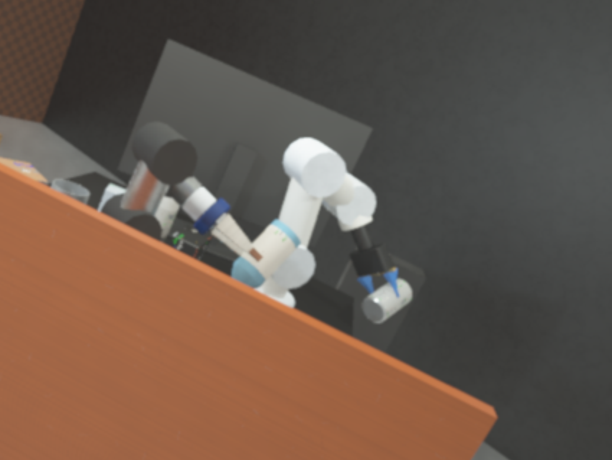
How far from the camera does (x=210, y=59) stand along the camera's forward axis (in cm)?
150.4

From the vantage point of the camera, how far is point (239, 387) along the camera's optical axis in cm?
60.7

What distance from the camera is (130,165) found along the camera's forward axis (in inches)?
60.82

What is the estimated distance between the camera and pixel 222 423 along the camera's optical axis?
2.022ft

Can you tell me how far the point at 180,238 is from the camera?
4.402ft

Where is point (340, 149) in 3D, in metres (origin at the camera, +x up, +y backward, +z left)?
(0.207, -1.639, -0.085)

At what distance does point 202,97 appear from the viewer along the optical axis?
5.012ft

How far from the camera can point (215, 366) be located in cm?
60.5

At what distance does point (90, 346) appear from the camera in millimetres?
613

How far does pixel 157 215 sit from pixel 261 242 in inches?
11.53

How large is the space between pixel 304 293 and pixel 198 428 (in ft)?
3.358

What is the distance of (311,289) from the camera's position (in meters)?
1.699

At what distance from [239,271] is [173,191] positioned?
0.649 ft

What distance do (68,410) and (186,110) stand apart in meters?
1.023

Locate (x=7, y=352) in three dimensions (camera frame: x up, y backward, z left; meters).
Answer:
(-0.129, -0.623, 0.311)

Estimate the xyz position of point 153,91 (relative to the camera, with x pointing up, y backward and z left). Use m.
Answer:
(0.339, -1.500, 0.373)

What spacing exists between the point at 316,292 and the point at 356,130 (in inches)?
17.09
